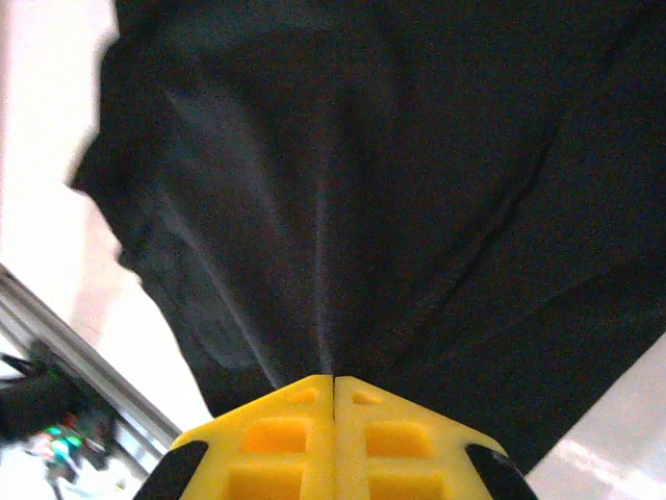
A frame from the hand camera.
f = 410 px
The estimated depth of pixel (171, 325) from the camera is 0.333 meters.
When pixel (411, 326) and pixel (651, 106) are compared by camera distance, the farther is pixel (411, 326).
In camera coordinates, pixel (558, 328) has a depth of 0.166 meters.
